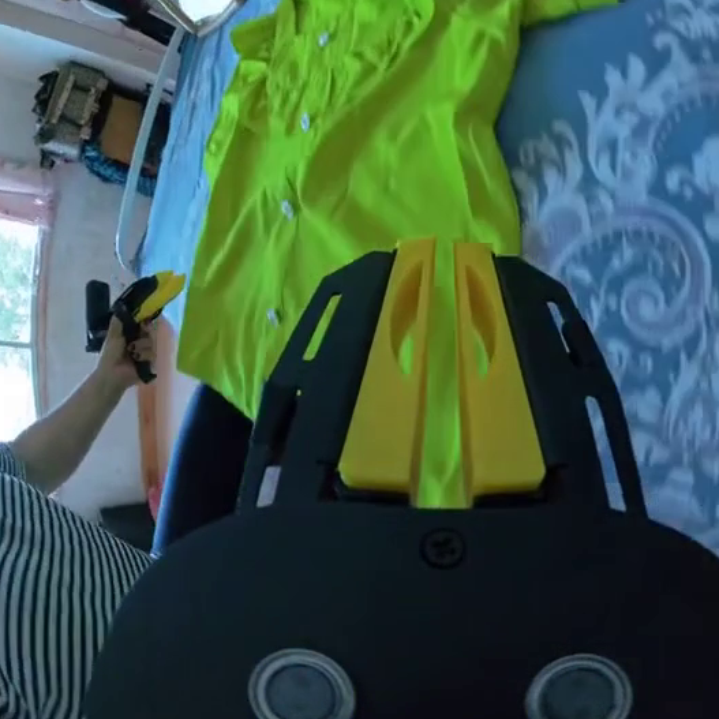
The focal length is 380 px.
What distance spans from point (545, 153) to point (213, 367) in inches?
34.85

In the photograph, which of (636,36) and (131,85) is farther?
(131,85)

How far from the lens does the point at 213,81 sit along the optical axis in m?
1.168

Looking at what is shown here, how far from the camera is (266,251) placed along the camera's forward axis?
765mm

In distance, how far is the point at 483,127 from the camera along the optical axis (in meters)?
0.339

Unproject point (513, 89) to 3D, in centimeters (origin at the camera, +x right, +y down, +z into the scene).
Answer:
(16.8, -30.4, 33.8)

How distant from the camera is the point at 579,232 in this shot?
31.2 centimetres

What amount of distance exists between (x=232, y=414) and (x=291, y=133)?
664 millimetres

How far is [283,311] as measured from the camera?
0.709m

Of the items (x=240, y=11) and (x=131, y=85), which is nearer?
(x=240, y=11)

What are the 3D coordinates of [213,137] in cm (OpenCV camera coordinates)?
(-48.1, -63.7, 102.2)

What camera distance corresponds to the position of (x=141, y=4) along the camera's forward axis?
1.302m

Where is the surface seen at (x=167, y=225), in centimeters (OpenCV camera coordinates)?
(-81.2, -49.3, 144.9)

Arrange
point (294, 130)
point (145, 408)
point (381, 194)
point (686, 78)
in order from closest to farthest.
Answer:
point (686, 78) < point (381, 194) < point (294, 130) < point (145, 408)

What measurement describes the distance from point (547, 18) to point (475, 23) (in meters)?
0.096

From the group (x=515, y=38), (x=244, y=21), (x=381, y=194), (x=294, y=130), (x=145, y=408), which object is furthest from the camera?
(x=145, y=408)

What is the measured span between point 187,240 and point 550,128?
1200mm

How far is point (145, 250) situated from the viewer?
5.669ft

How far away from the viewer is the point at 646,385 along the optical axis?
281 mm

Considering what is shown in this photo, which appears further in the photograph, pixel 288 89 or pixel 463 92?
pixel 288 89

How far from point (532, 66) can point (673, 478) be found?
1.509 feet

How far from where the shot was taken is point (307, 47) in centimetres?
66.8

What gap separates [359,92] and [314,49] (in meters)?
0.260
